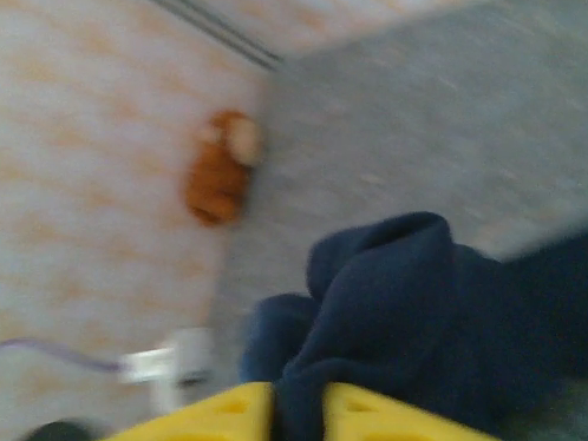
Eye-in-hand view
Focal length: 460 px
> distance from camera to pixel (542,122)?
0.428 metres.
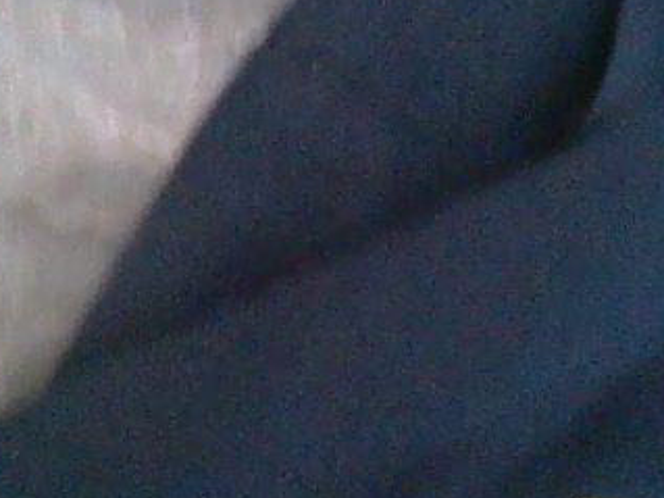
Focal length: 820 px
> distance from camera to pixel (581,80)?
0.208 metres.
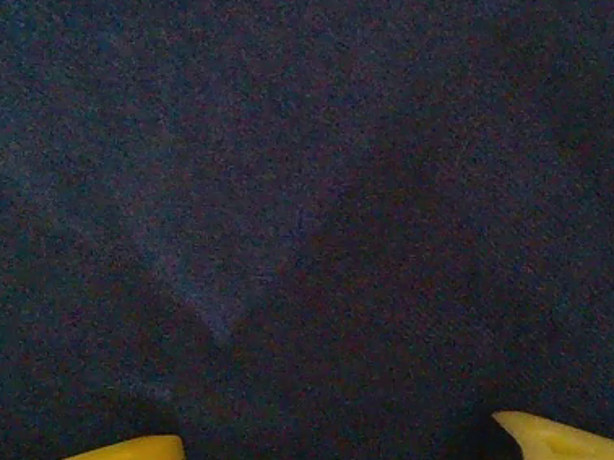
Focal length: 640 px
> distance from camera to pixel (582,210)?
0.083 metres.
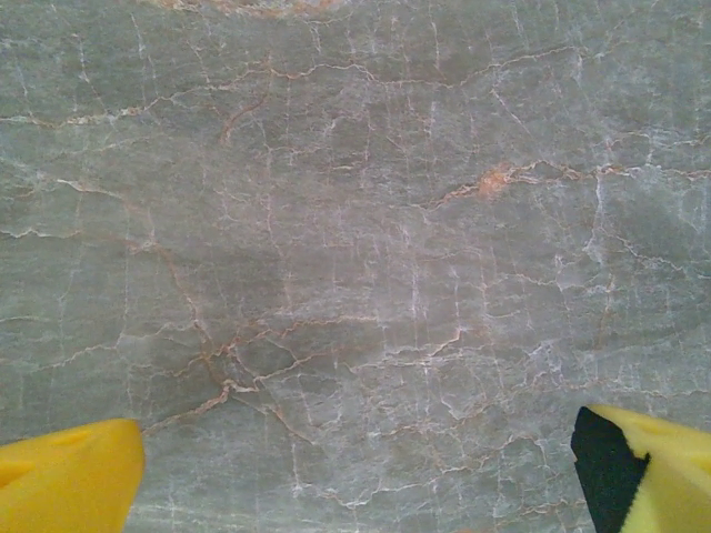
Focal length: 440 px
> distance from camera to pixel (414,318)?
0.199 metres.
